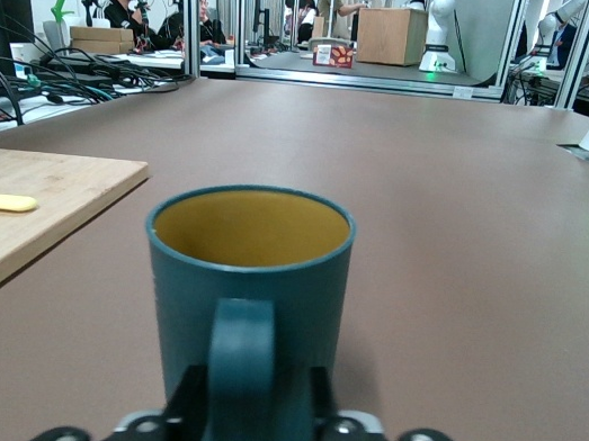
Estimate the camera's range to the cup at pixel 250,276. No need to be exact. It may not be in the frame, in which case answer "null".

Approximately 5 in.

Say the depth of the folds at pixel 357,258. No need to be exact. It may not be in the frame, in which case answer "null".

null

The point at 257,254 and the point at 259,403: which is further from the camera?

The more distant is the point at 257,254.

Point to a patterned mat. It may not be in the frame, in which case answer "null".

null

